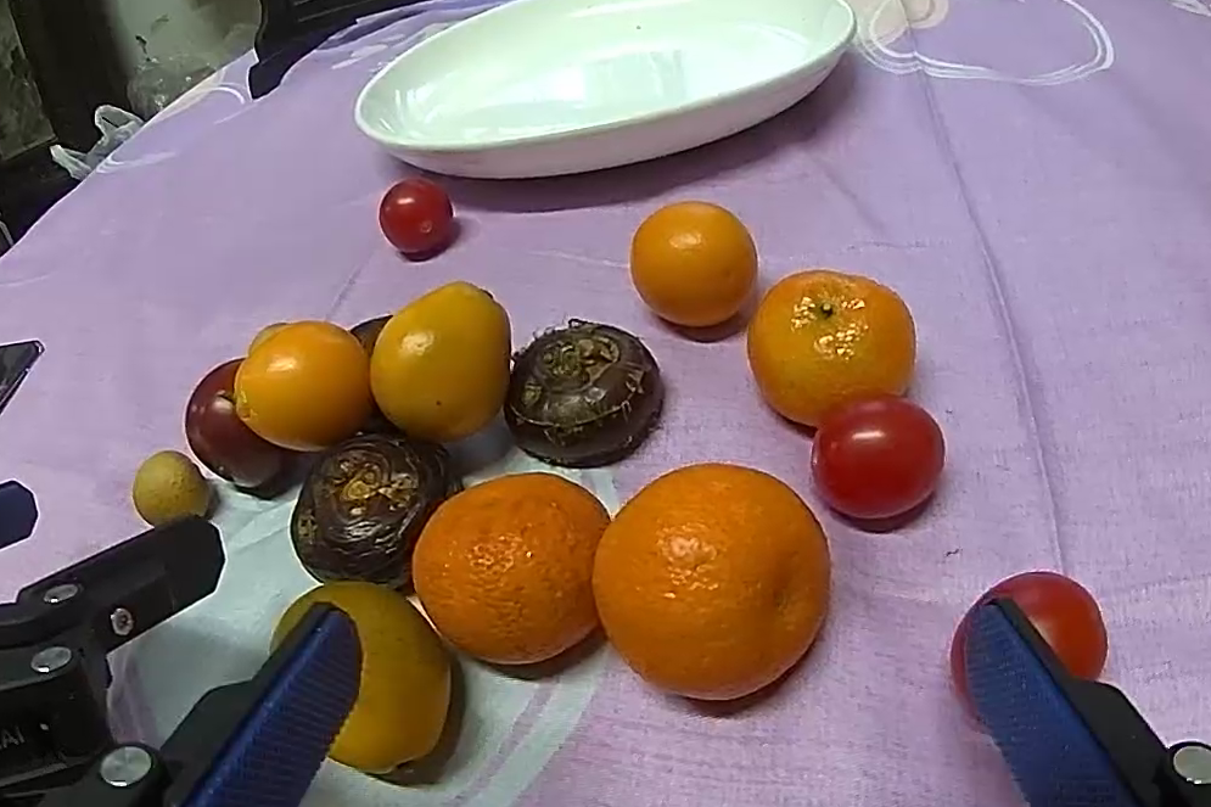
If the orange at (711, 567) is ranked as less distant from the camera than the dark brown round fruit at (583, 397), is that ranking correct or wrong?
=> Correct.
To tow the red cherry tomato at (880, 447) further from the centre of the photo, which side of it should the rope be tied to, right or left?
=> Right.
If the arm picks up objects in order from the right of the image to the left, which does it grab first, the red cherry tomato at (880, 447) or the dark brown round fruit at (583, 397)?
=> The red cherry tomato.
